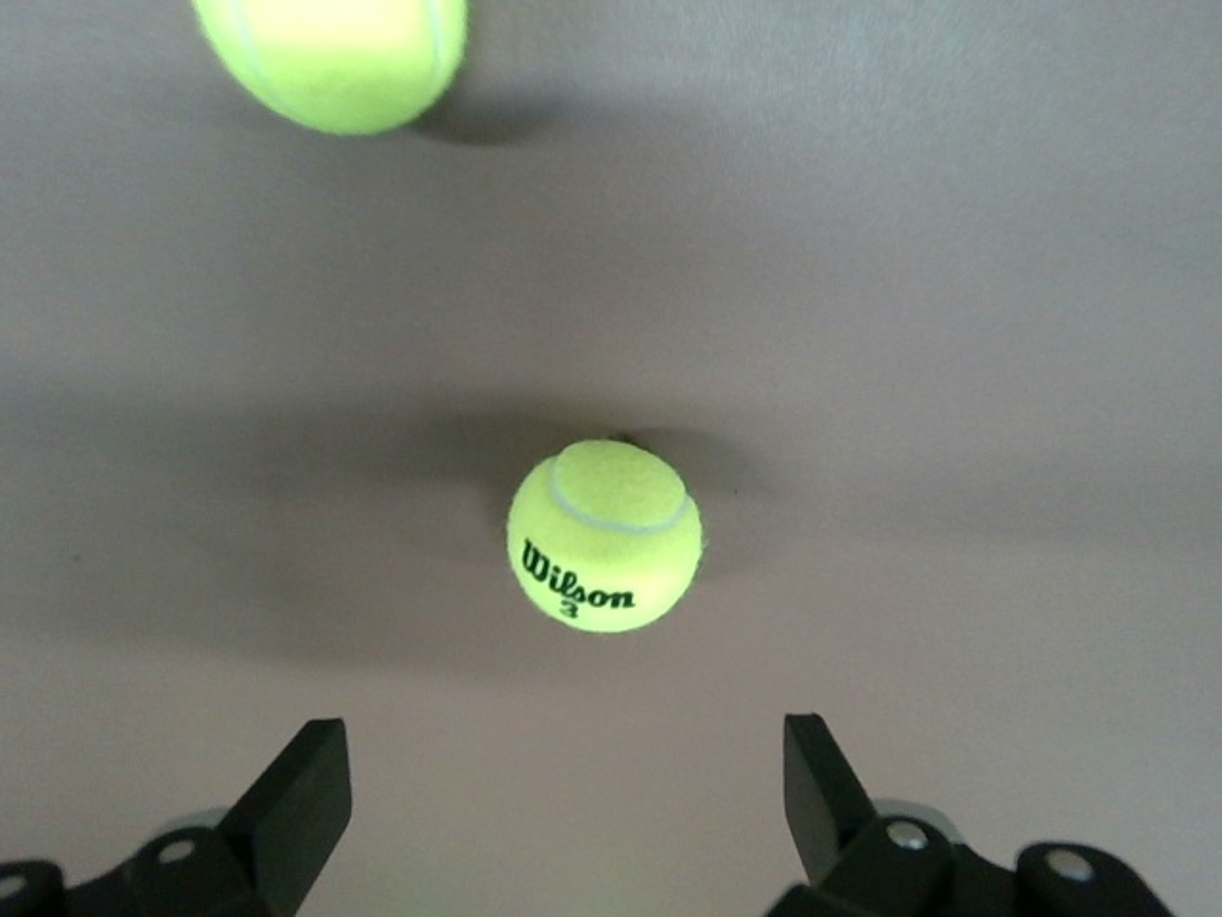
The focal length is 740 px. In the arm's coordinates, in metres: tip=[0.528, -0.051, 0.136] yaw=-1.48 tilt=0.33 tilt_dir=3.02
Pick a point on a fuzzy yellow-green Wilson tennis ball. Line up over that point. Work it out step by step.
Fuzzy yellow-green Wilson tennis ball: at (333, 65)
Where the gripper would land: (597, 541)
Gap right in the picture: about -0.063 m
Gap up in the picture: about 0.135 m
Picture right, in the arm's axes = (cos(yaw), sin(yaw)) = (cos(-1.48), sin(-1.48)) = (0.091, -0.996)
Picture up, in the arm's axes = (-sin(yaw), cos(yaw)) = (0.996, 0.091)
Move = gap right * picture right + gap up * picture up = -0.063 * (0.091, -0.996) + 0.135 * (0.996, 0.091) = (0.129, 0.075) m
New position = tip + move = (0.528, -0.051) + (0.129, 0.075) = (0.657, 0.024) m
Length of the move = sqrt(0.129^2 + 0.075^2) = 0.149 m
Lined up before moving (within 0.02 m)? 0.149 >= 0.02, so no
